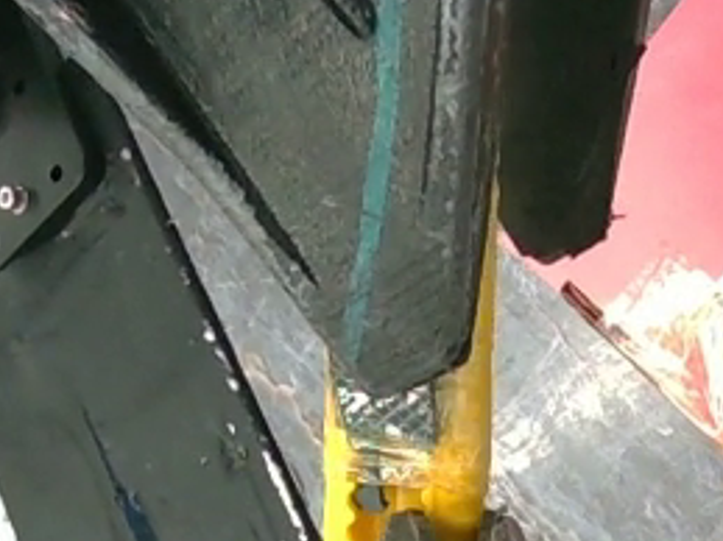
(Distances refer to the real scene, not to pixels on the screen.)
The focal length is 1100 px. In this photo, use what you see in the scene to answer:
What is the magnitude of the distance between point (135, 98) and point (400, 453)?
0.055m

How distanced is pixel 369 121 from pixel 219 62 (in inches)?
0.65

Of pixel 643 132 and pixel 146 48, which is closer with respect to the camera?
pixel 146 48

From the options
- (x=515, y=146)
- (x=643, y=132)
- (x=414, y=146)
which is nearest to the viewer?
(x=414, y=146)

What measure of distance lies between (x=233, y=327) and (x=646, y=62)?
161 mm

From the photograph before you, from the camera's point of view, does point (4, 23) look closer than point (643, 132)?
No

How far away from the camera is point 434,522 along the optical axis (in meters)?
0.140

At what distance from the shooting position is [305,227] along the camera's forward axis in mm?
113

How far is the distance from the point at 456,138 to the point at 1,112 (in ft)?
1.154

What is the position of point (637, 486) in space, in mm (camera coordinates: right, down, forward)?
(71, 55, 270)

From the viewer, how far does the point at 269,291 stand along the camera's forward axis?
0.350 m

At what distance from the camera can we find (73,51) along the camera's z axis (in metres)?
0.110

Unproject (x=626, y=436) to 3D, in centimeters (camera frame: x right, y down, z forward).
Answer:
(6.8, 4.3, 27.4)

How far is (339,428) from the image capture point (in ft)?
0.469

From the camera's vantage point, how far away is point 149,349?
374 millimetres

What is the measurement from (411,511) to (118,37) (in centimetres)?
6.8

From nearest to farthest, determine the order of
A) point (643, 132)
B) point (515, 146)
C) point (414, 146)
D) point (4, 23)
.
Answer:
1. point (414, 146)
2. point (515, 146)
3. point (643, 132)
4. point (4, 23)

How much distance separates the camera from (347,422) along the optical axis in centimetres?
14.1

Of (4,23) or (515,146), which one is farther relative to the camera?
(4,23)

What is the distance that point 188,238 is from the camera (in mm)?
372

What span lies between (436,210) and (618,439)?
0.186 metres

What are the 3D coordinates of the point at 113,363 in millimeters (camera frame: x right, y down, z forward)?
(-84, 33, 382)

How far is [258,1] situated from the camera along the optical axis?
107mm
